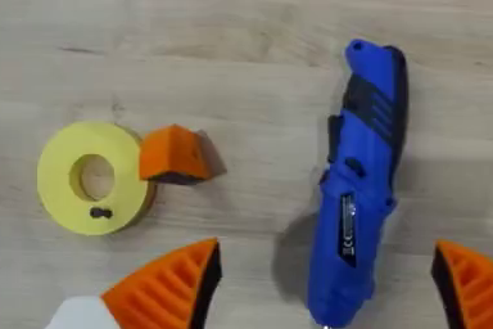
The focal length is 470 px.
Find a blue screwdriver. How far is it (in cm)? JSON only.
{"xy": [356, 204], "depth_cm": 32.4}
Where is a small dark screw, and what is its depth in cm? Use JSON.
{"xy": [98, 211], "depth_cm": 35.8}
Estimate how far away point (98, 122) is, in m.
0.362
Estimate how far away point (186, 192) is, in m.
0.375
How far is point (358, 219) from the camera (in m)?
0.324
